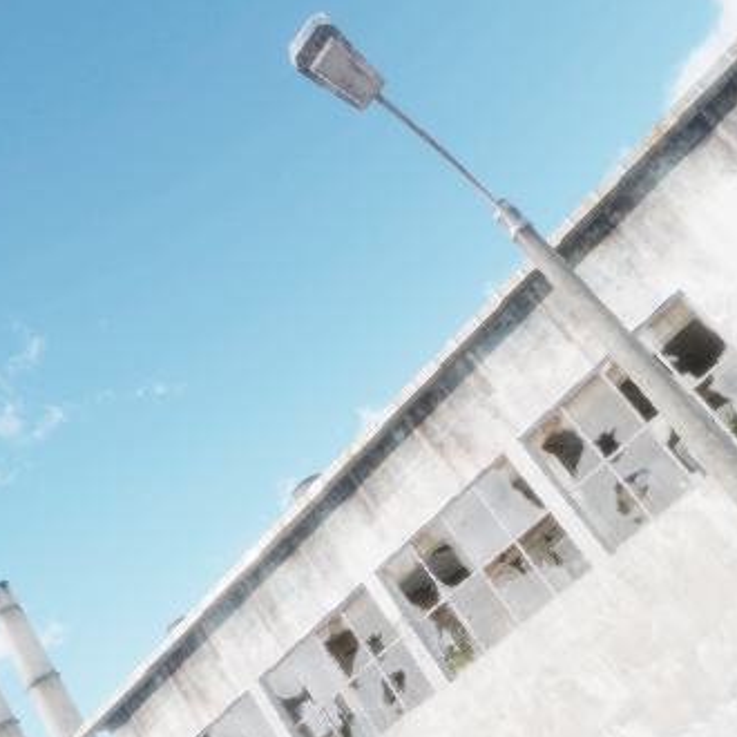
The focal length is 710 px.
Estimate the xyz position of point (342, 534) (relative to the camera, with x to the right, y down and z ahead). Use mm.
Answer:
(-453, 3460, 14513)

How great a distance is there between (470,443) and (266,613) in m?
6.21

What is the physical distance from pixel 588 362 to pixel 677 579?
3.90m

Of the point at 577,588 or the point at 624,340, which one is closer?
the point at 624,340

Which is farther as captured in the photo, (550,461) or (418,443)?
(550,461)

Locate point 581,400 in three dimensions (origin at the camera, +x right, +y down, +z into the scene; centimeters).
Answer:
(460, 73, 1478)

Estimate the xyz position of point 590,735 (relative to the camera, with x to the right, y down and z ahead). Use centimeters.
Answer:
(385, 638, 1128)

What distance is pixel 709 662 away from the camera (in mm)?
10300

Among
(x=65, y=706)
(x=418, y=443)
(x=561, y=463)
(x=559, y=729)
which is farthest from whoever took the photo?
(x=65, y=706)

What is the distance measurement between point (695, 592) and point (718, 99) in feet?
25.5

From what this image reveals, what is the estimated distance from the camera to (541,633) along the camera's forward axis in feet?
39.2

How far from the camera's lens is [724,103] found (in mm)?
10968

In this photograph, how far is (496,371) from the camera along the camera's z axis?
12.8 m

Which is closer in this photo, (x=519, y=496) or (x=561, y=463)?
(x=561, y=463)

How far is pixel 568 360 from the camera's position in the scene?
1208 centimetres

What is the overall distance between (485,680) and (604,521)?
421 cm

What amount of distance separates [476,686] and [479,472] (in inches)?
159

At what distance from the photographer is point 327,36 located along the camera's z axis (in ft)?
21.9

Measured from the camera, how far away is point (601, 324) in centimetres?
727

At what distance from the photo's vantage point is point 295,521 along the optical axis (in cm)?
1495

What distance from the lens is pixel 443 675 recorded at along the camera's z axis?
42.6 feet

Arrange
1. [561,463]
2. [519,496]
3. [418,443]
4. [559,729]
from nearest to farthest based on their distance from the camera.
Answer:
[559,729], [418,443], [561,463], [519,496]

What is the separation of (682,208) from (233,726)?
17630mm
